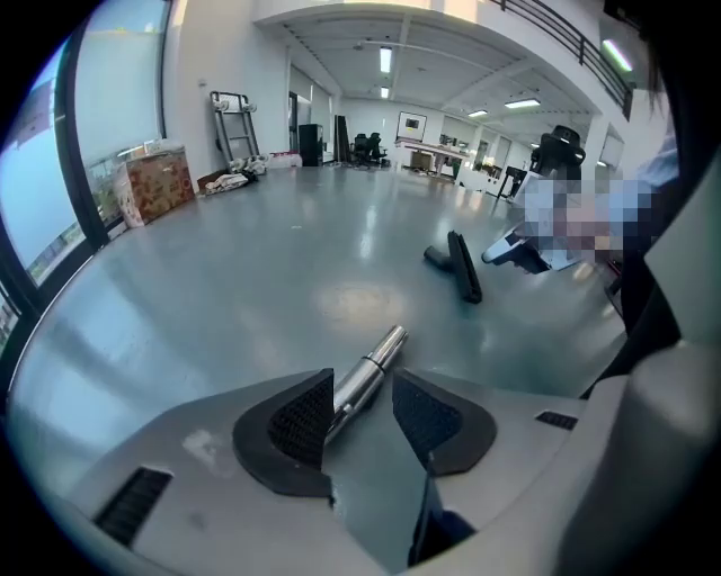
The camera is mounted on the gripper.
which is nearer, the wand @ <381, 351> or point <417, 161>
the wand @ <381, 351>
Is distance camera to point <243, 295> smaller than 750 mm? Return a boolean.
true
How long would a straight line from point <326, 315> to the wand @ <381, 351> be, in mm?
125 mm
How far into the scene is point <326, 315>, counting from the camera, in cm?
30.2 cm
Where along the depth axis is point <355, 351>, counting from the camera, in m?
0.258 m
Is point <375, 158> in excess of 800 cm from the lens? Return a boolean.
false
